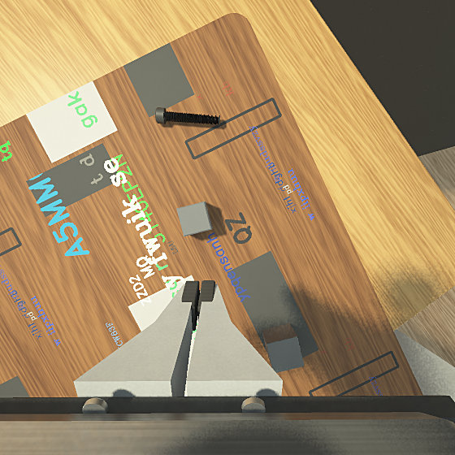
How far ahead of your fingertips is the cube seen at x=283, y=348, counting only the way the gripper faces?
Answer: 64 mm.
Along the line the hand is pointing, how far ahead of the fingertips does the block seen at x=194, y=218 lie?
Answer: 98 mm.
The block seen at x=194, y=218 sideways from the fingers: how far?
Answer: 14 mm to the left.
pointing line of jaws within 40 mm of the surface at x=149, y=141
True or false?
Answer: False.
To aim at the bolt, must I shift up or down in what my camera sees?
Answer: Up.
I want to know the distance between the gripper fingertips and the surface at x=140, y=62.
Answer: 205 mm.
